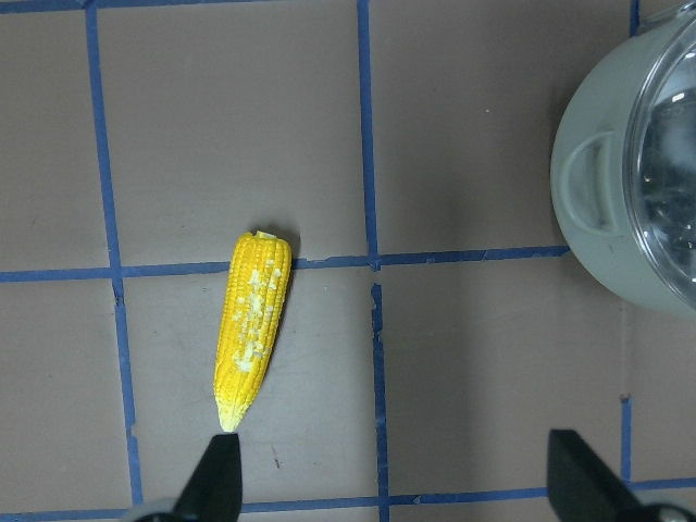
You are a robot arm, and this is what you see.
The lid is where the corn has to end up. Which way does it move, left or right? right
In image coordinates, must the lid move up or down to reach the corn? down
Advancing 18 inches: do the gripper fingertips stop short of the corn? no
